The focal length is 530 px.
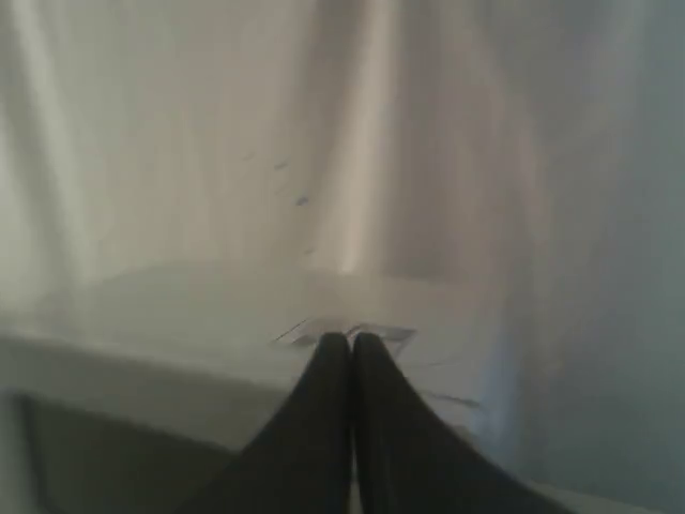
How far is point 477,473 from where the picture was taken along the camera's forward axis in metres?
0.068

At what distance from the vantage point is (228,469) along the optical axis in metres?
0.067

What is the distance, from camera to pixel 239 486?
6.3 centimetres

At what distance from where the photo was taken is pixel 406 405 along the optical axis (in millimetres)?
89

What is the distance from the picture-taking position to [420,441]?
0.079 metres
